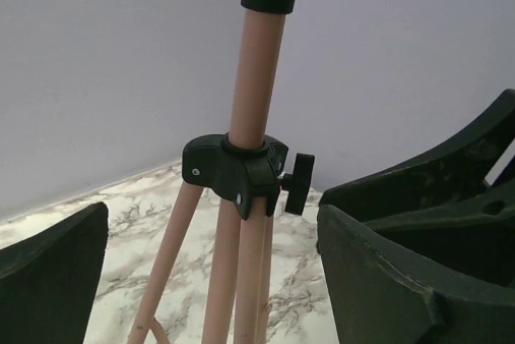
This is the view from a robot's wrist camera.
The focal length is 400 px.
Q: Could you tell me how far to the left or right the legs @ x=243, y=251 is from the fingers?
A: 0.014 m to the right or so.
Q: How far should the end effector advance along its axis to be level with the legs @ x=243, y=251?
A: About 0.021 m, forward only.
